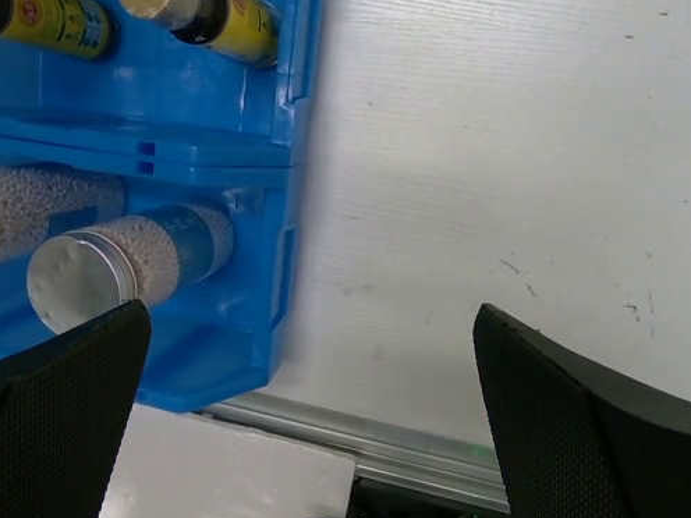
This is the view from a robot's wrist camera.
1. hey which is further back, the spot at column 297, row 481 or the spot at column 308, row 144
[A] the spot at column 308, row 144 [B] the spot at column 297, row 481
B
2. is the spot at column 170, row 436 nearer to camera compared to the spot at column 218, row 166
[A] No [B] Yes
A
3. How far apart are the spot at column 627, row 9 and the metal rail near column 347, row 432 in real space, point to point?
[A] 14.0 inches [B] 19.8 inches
A
